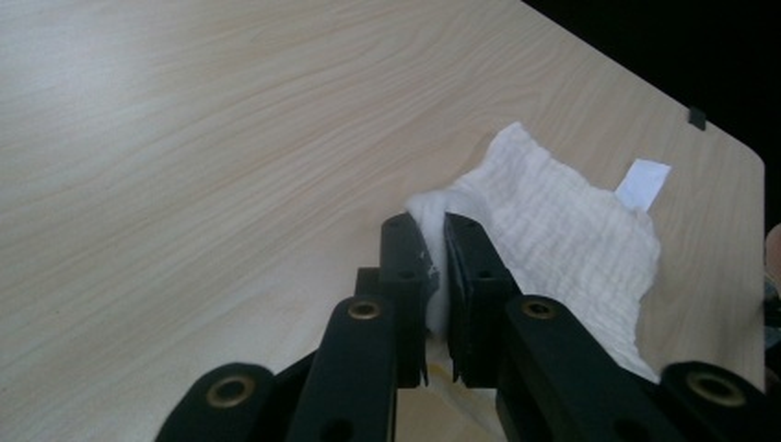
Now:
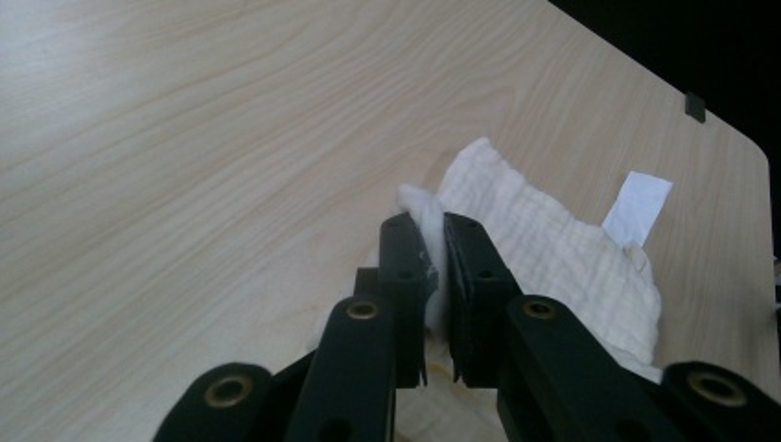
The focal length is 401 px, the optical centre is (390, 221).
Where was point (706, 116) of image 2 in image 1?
[706, 126]
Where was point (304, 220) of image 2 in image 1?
[389, 167]
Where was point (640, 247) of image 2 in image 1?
[644, 212]
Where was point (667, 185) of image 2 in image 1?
[667, 168]
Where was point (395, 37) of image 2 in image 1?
[446, 53]
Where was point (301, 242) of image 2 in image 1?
[388, 180]
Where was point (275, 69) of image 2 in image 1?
[361, 69]
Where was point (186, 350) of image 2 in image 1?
[319, 235]
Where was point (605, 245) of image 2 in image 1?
[614, 204]
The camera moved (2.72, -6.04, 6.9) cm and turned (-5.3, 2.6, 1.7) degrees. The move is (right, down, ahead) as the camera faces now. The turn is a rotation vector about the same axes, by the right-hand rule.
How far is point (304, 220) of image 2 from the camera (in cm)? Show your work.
Match in image 1: (389, 167)
Lens distortion: small
With the camera's turn undone = (389, 167) rotated by (5.3, -2.6, -1.7) degrees = (368, 129)
Shift in y = 129 − 220 = -91 px
Pixels from centre = 129 − 221 = -92 px
Depth = (focal length × move down − pixels from centre × move ahead) / shift = (401 × (-6.04) − (-92) × 6.9) / (-91) = (-2422.04 − (-634.8)) / (-91) = -1787.24 / (-91) = 19.6 cm
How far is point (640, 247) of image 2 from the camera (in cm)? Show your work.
Match in image 1: (644, 212)
Lens distortion: small
With the camera's turn undone = (644, 212) rotated by (5.3, -2.6, -1.7) degrees = (620, 168)
Shift in y = 168 − 247 = -79 px
Pixels from centre = 168 − 221 = -53 px
Depth = (focal length × move down − pixels from centre × move ahead) / shift = (401 × (-6.04) − (-53) × 6.9) / (-79) = (-2422.04 − (-365.7)) / (-79) = -2056.34 / (-79) = 26.0 cm
